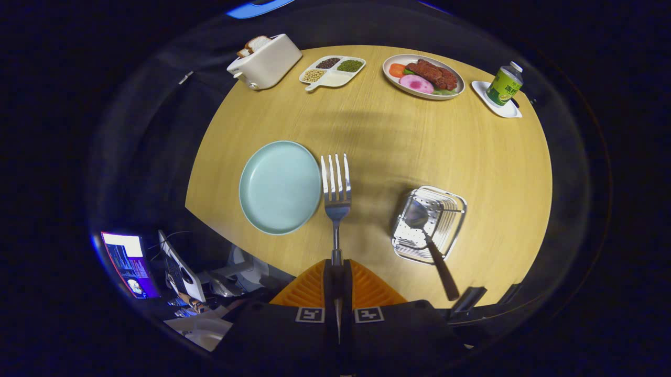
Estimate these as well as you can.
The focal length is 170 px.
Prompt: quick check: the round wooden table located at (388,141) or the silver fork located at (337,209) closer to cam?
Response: silver fork

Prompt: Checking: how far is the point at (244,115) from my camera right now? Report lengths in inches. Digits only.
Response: 16.2

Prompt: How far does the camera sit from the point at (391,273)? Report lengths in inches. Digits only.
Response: 10.9

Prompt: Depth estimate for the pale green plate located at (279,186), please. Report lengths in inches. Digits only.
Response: 13.6

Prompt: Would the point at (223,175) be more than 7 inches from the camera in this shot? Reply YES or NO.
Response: YES

